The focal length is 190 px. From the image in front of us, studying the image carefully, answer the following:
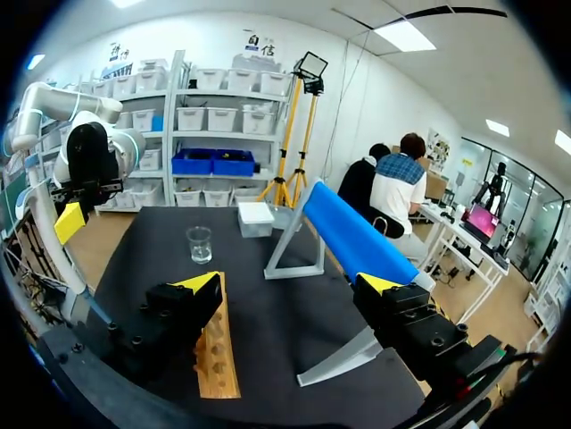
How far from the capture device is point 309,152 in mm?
2504

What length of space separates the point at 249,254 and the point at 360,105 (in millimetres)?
2762

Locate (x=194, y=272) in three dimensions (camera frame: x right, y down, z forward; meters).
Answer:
(-0.248, 0.162, 0.426)

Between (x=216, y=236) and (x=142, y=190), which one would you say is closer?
(x=216, y=236)

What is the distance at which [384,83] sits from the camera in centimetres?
227.0

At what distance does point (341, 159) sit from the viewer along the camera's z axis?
269.9cm

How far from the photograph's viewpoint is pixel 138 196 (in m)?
1.54

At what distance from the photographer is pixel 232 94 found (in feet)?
4.82

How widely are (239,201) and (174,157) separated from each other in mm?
879

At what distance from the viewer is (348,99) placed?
7.488 ft

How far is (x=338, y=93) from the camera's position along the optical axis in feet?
7.23

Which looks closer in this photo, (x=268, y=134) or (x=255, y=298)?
(x=255, y=298)

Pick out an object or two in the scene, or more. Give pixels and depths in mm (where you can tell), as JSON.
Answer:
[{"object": "glass beaker", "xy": [198, 244]}, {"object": "rack", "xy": [219, 351], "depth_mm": 201}]

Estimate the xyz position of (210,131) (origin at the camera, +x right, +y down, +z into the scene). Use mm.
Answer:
(-763, -748, 1591)

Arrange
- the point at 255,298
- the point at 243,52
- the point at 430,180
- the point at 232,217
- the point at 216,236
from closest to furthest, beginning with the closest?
the point at 255,298 < the point at 216,236 < the point at 232,217 < the point at 243,52 < the point at 430,180

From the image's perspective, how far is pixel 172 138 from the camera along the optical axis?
147.9 cm

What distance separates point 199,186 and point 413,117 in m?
3.79

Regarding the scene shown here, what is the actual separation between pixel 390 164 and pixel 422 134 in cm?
301.2
